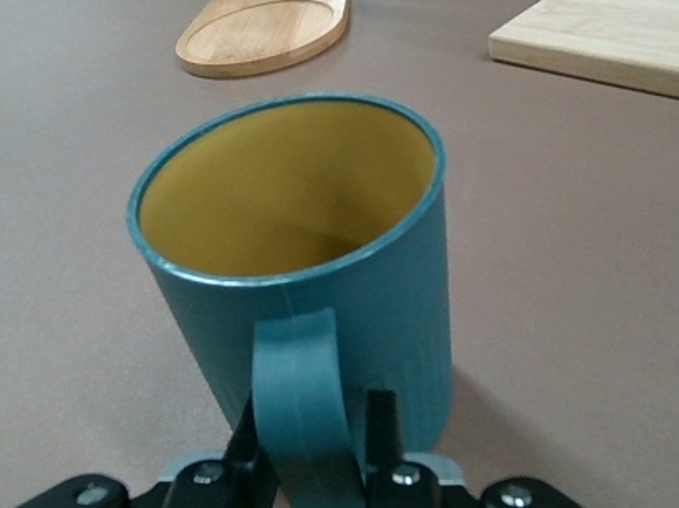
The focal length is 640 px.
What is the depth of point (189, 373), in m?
0.248
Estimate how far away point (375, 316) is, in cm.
14.8
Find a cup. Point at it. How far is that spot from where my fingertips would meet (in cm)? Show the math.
Where the fingertips would meet: at (320, 451), depth ≈ 16.4 cm
Cup: at (287, 222), depth ≈ 20.8 cm
Forward = object depth − fingertip depth = 20.8 − 16.4 = 4.4 cm
Right of the fingertips ≈ -1.4 cm
Down from the fingertips ≈ -5.8 cm
Total distance = √(forward² + right² + down²) = √(4.4² + (-1.4)² + (-5.8)²) = 7.4 cm
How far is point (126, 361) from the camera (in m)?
0.258
